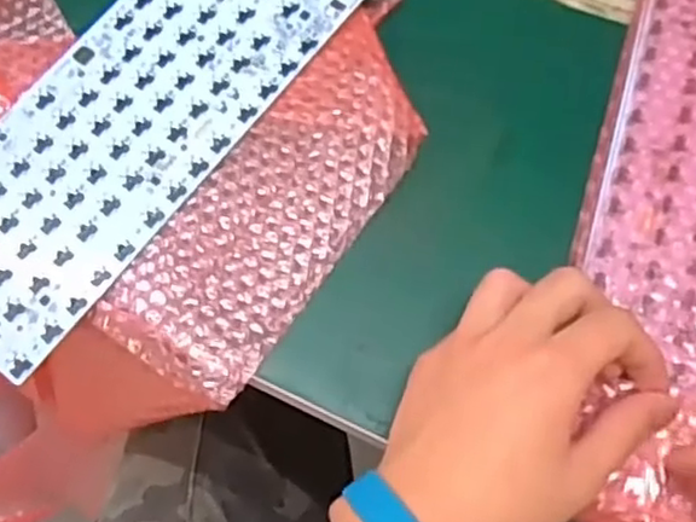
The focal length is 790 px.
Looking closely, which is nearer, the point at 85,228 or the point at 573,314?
the point at 573,314

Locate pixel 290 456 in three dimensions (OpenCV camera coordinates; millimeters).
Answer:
(-42, 133, 543)

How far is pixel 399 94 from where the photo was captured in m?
0.458

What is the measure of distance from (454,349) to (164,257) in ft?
0.525

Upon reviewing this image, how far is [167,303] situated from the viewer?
0.408 m

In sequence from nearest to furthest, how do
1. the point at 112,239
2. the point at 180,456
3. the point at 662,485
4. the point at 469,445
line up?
the point at 469,445 → the point at 662,485 → the point at 112,239 → the point at 180,456

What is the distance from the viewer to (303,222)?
0.431 meters

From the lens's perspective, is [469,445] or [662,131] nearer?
[469,445]

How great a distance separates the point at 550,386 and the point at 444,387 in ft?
0.145

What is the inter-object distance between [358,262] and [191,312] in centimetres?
9.3

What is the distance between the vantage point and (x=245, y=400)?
0.549 metres

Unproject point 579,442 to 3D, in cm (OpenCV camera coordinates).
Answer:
(9.6, 7.7, 35.4)

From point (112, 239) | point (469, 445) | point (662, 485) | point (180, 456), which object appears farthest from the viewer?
point (180, 456)

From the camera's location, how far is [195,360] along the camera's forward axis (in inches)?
15.68

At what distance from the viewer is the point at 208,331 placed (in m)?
0.403

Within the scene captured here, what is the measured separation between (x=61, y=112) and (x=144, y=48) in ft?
0.206

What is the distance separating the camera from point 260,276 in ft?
1.375

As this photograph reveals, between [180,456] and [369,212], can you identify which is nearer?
[369,212]

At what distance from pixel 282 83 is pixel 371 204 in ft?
0.293

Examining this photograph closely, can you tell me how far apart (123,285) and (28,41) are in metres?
0.177

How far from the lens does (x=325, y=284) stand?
1.391 ft

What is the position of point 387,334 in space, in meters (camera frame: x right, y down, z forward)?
(0.019, 0.038, 0.420)

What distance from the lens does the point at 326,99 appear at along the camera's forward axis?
1.483 feet
